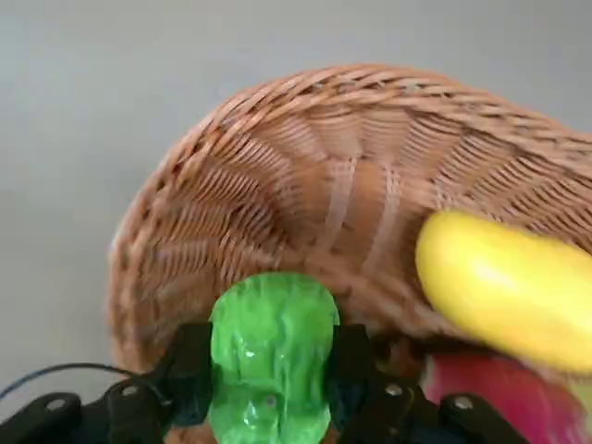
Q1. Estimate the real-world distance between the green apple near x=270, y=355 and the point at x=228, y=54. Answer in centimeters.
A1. ~18.6 cm

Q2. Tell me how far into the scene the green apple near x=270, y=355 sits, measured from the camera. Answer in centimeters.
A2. ~11.4 cm

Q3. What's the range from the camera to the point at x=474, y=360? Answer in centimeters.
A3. ~18.4 cm

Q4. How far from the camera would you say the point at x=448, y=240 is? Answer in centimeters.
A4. ~17.7 cm

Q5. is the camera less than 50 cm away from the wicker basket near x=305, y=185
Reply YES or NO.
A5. YES

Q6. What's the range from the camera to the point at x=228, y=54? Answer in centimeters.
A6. ~22.1 cm

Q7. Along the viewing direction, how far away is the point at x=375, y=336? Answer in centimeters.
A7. ~22.6 cm

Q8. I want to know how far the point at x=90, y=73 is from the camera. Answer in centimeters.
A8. ~22.5 cm

